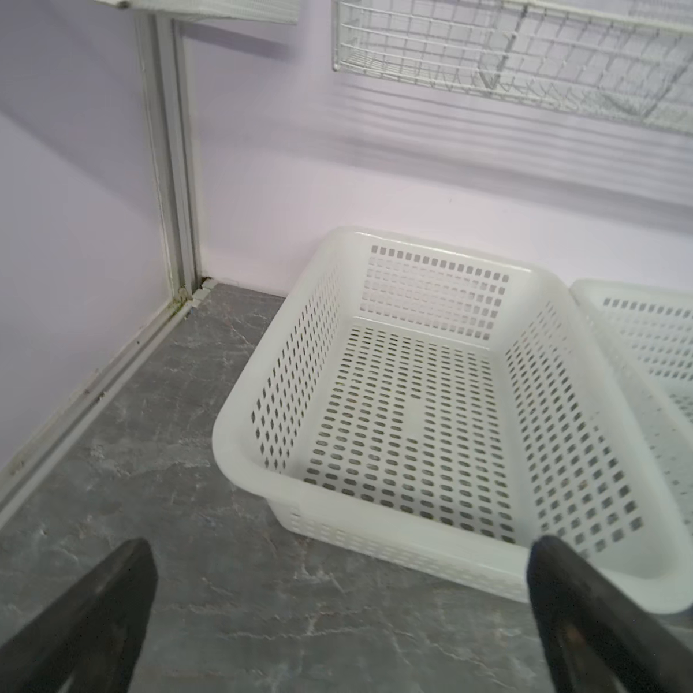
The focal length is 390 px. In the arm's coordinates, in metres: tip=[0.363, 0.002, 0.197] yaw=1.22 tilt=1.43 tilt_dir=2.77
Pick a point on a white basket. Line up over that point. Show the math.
White basket: pixel (428, 429)
Going straight down, the gripper lands: below the image
Gap right in the image ≈ 0.118 m
Gap up in the image ≈ 0.213 m
Image right, in the arm's axes = (cos(yaw), sin(yaw)) = (cos(1.22), sin(1.22)) = (0.344, 0.939)
Image up, in the arm's axes = (-sin(yaw), cos(yaw)) = (-0.939, 0.344)
Move = gap right × image right + gap up × image up = 0.118 × (0.344, 0.939) + 0.213 × (-0.939, 0.344) = (-0.159, 0.184) m
Target = tip + move = (0.363, 0.002) + (-0.159, 0.184) = (0.204, 0.186) m
Distance to move = √((-0.159)² + 0.184²) = 0.243 m
Lined up to begin with (within 0.02 m)? 0.243 ≥ 0.02, so no
